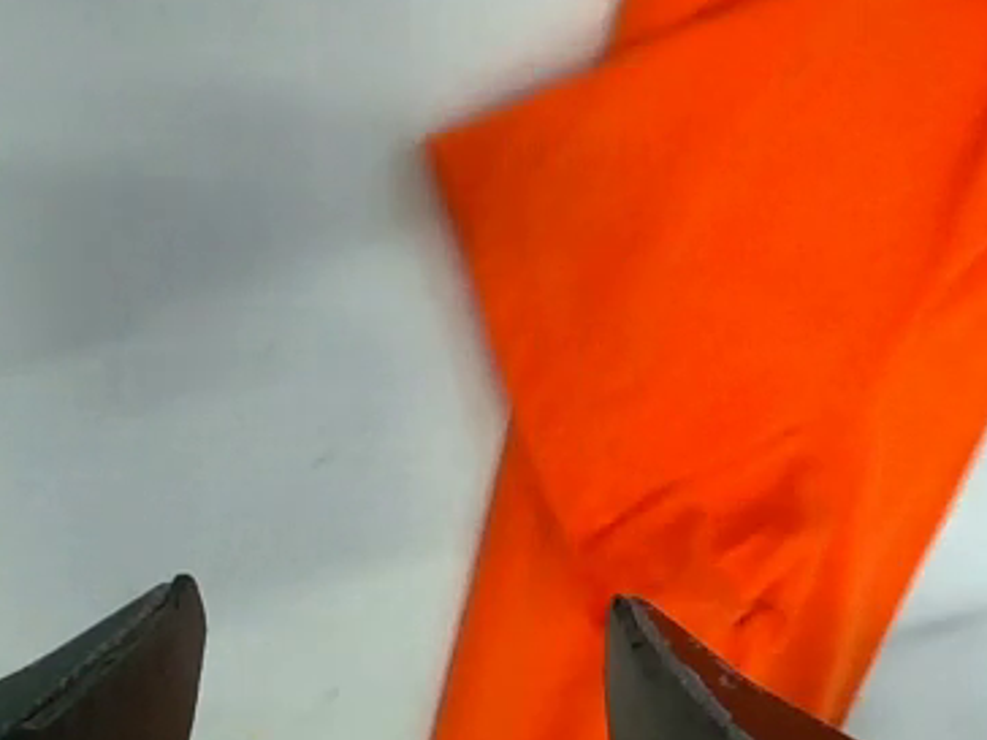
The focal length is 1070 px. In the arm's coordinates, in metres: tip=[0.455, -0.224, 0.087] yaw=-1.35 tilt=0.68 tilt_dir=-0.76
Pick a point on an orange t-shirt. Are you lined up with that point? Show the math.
Orange t-shirt: pixel (774, 291)
Going straight down, the gripper lands at: (196, 412)
Offset right in the picture ≈ 0.148 m
Offset up in the picture ≈ 0.001 m
Picture right, in the arm's axes = (cos(yaw), sin(yaw)) = (cos(-1.35), sin(-1.35)) = (0.219, -0.976)
Picture up, in the arm's axes = (-sin(yaw), cos(yaw)) = (0.976, 0.219)
Move = offset right * picture right + offset up * picture up = 0.148 * (0.219, -0.976) + 0.001 * (0.976, 0.219) = (0.033, -0.144) m
Goal = tip + move = (0.455, -0.224) + (0.033, -0.144) = (0.488, -0.368) m
Length of the move = sqrt(0.033^2 + (-0.144)^2) = 0.148 m
Lined up (within 0.02 m)? 0.148 >= 0.02, so no
